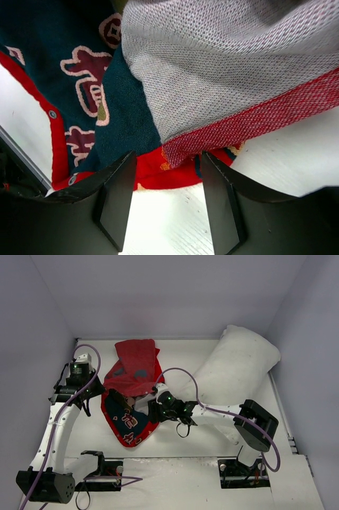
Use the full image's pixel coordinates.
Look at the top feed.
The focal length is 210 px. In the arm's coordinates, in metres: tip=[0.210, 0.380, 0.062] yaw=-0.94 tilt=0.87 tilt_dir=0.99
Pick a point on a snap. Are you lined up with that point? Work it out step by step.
Snap: pixel (52, 113)
Spot straight below the gripper: (175, 153)
Error right in the image ≈ -0.160 m
Error up in the image ≈ 0.033 m
Image right, in the arm's axes = (cos(yaw), sin(yaw)) = (cos(-0.94), sin(-0.94)) = (0.590, -0.808)
Image up, in the arm's axes = (-sin(yaw), cos(yaw)) = (0.808, 0.590)
Move = error right × image right + error up × image up = -0.160 × (0.590, -0.808) + 0.033 × (0.808, 0.590) = (-0.068, 0.149) m
New position = tip + move = (0.210, 0.380) + (-0.068, 0.149) = (0.142, 0.529) m
Length of the move = √((-0.068)² + 0.149²) = 0.164 m
Lined up (within 0.02 m)? 0.164 ≥ 0.02, so no
